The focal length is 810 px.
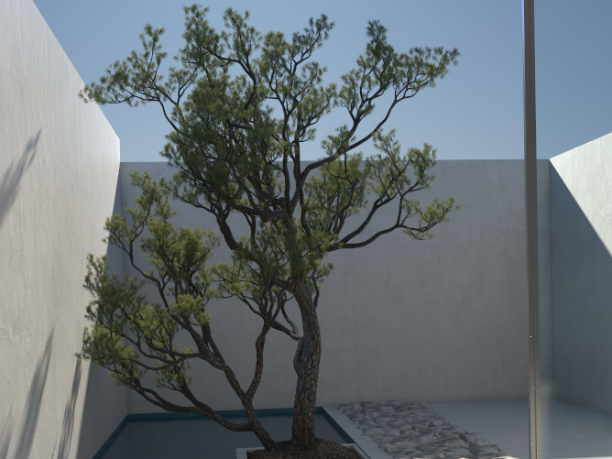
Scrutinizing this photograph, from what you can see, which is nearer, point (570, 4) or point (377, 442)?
point (570, 4)

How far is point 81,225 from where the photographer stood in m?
6.28

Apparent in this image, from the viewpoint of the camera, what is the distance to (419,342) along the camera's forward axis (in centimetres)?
913

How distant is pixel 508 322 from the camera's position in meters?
9.26

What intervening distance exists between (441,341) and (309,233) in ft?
12.8

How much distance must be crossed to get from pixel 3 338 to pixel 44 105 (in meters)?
1.79

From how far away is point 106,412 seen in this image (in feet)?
23.4

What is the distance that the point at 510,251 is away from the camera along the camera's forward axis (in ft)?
30.6

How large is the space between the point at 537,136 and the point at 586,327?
80 centimetres

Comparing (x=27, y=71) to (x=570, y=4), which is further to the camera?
(x=27, y=71)

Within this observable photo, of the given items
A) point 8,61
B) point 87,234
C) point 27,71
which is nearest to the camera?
point 8,61

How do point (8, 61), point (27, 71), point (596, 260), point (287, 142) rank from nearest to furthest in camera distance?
1. point (596, 260)
2. point (8, 61)
3. point (27, 71)
4. point (287, 142)

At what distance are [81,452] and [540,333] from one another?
3840 millimetres

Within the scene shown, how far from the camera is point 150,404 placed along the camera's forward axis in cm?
876

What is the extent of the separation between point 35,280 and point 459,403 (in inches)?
223

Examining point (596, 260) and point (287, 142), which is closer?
point (596, 260)

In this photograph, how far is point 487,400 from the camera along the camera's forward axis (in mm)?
9111

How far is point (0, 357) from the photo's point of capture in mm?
3787

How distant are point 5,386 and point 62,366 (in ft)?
4.70

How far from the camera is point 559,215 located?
3.30 metres

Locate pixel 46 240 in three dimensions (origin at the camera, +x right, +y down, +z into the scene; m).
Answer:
(-1.58, 0.07, 4.95)

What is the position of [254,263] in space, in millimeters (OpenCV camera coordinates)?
(-575, 379, 9013)

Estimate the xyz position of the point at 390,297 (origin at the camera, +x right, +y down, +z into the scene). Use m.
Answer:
(0.96, 0.77, 9.14)
